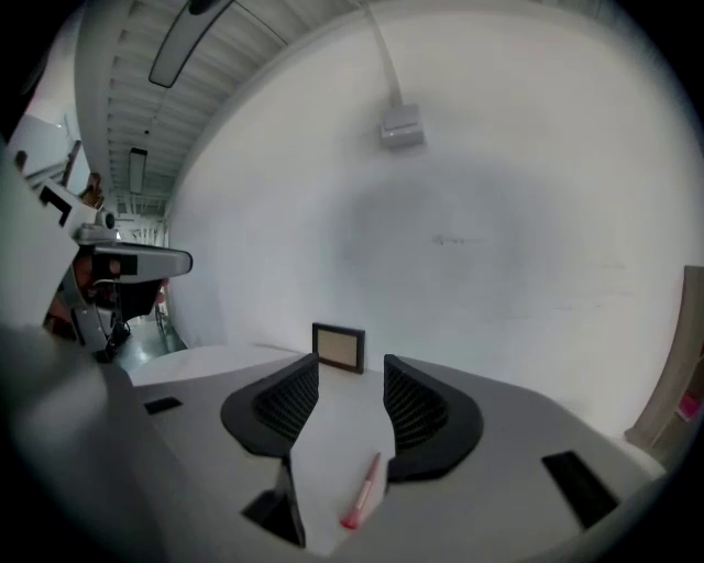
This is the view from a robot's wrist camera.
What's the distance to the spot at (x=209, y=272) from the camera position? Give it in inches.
About 31.7 inches.
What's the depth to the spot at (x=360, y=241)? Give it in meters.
About 0.370 meters.
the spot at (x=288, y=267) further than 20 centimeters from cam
Yes.
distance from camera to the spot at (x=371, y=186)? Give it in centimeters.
About 34.5 centimeters.
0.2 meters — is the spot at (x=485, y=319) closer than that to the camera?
No.
